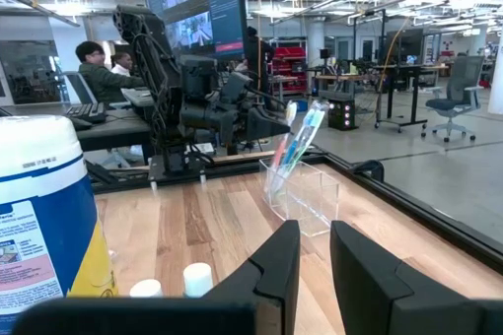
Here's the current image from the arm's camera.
Teleop check: in the wrist view, should I jog up or down to line up with the white cap near x=197, y=272, and how far? Answer in a sentence.
That's 0.109 meters down, gripper frame.
right shift needed to reach the white cap near x=197, y=272?
No
In the direction the gripper is pointing, how far off is the white cap near x=197, y=272? Tell me briefly.
0.122 meters in the pointing direction.
